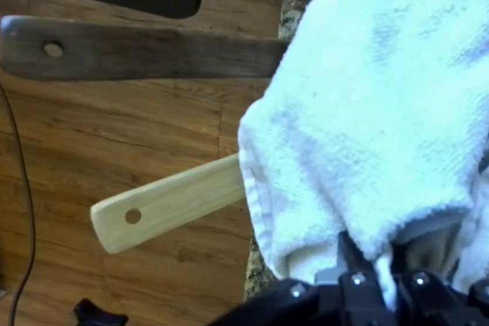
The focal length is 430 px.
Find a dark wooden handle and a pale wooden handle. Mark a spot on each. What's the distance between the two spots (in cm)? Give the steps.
Dark wooden handle: at (52, 49), depth ~ 17.5 cm
Pale wooden handle: at (180, 198), depth ~ 22.0 cm
Offset in the image plane ~ 7.2 cm
Depth offset = 22.0 - 17.5 = 4.5 cm
Distance = sqrt(offset in the image plane**2 + depth offset**2) = sqrt(7.2**2 + 4.5**2) = 8.5 cm
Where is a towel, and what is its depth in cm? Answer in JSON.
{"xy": [366, 140], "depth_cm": 14.1}
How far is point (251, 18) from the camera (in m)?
1.20
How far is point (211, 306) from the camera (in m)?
1.77
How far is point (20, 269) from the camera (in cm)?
191.3
